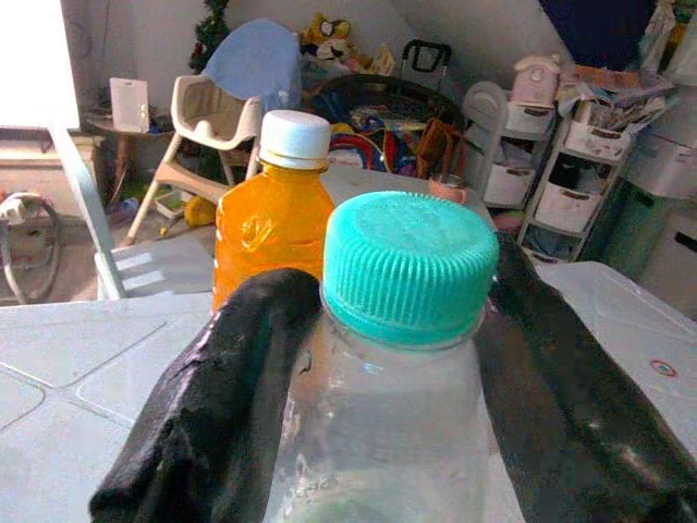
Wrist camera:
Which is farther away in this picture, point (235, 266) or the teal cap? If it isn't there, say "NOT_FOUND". point (235, 266)
